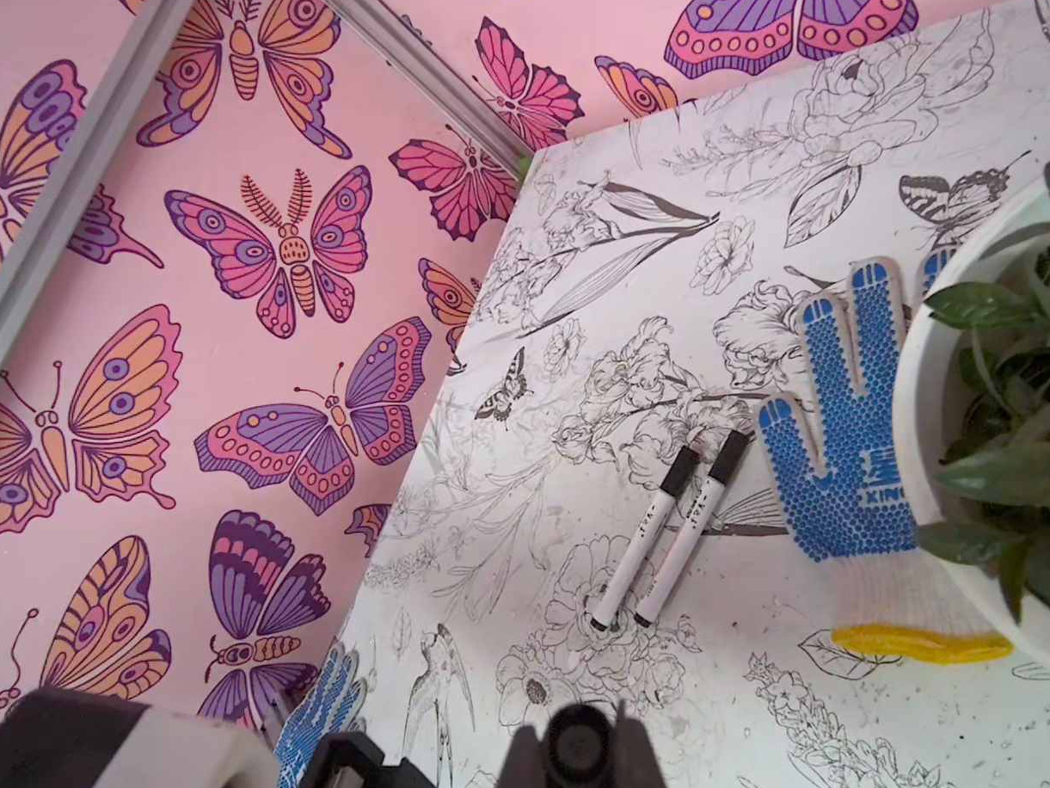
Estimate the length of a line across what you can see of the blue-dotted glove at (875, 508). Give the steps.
True span ≈ 21.3 cm
Opposite edges: (812, 299), (920, 657)
Span in the image = sqrt((920 - 812)^2 + (657 - 299)^2) = 374 px
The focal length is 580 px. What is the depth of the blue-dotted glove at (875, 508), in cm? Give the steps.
Distance from the camera = focal length * true span / span in the image = 580 * 21.3 / 374 = 33.0 cm
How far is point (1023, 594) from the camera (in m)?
0.152
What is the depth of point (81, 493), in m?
0.574
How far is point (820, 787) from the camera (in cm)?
29.4
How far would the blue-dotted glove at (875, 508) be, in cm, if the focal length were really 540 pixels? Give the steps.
Distance from the camera = focal length * true span / span in the image = 540 * 21.3 / 374 = 30.8 cm
